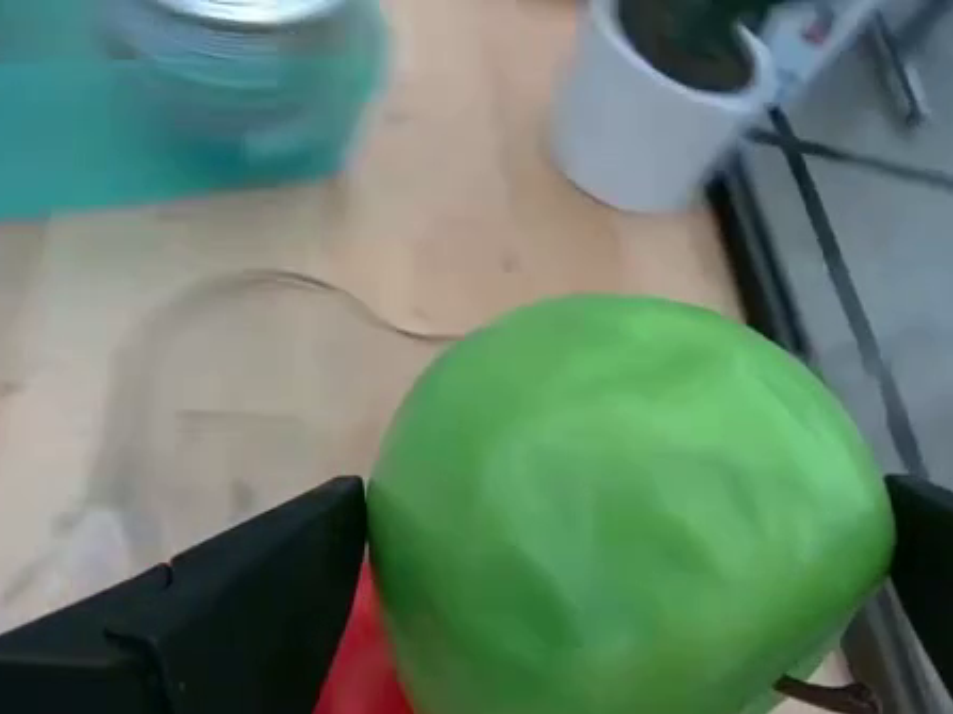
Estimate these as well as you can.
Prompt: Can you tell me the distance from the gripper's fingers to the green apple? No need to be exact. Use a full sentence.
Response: The distance separating the green apple from the fingertips is 33 mm.

